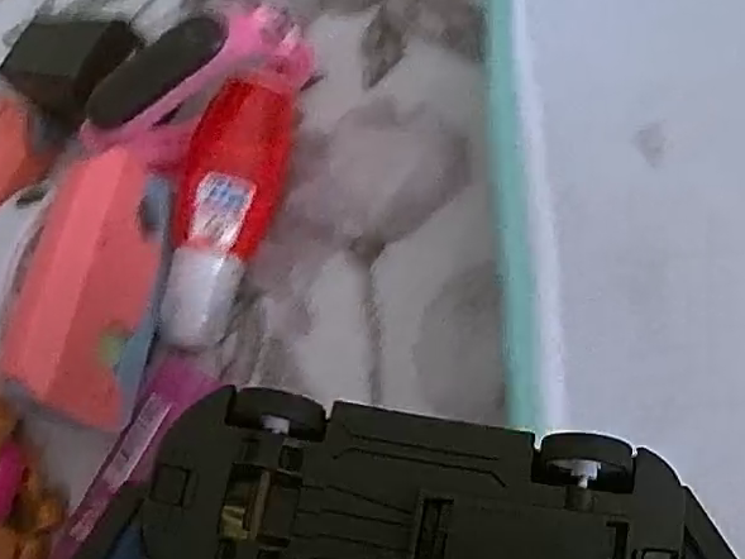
**Question:** If the camera rolled a full turn around its lens axis, which side of the image would the red bottle @ (232, 172) be on, left or right?
**Answer:** Left.

**Question:** In Hebrew reading order, which of the white tape roll @ (0, 245) or the red bottle @ (232, 172) would be read first?
**Answer:** The red bottle.

**Question:** If the two vertical halves of the frame changed places, would the white tape roll @ (0, 245) be found to the right of the centre line?
**Answer:** Yes.

